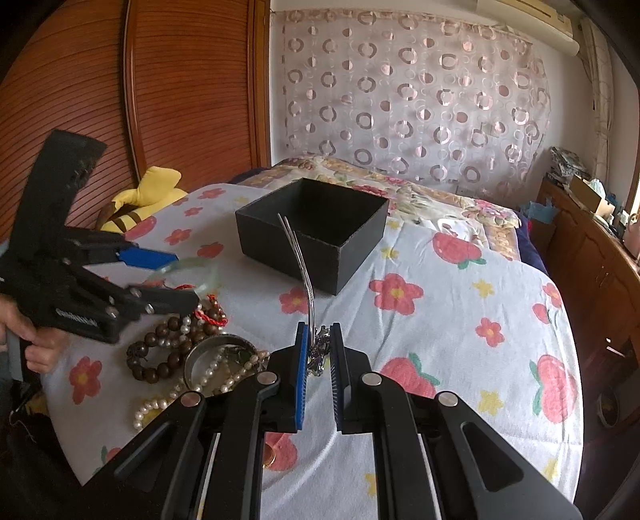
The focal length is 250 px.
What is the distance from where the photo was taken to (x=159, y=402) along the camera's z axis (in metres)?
0.14

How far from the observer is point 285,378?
0.08m

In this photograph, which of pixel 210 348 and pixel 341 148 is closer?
pixel 210 348

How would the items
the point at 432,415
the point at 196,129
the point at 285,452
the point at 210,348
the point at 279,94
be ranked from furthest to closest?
the point at 279,94, the point at 196,129, the point at 210,348, the point at 285,452, the point at 432,415

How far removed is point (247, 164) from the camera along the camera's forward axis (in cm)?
125.7

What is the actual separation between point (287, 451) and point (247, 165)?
1.39 metres

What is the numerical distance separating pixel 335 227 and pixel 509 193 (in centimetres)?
203.5

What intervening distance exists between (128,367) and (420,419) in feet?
0.75

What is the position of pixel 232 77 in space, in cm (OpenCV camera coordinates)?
(-42.4, -94.0, 87.3)

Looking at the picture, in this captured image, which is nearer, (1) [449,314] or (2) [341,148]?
(1) [449,314]

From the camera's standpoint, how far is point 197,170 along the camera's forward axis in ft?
3.13

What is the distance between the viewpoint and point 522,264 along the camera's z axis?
279mm

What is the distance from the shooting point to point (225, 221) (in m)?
0.35

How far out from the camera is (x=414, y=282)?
252mm

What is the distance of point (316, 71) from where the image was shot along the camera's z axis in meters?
1.59

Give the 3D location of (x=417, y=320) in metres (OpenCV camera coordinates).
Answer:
(0.091, 0.047, 0.213)

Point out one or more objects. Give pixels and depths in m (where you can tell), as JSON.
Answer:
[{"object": "three-pronged hair comb", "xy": [300, 256]}, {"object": "open black box", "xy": [316, 236]}, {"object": "yellow plush toy", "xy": [144, 200], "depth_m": 0.583}, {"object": "metal bangle", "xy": [212, 344]}]

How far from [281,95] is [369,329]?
234.7 centimetres
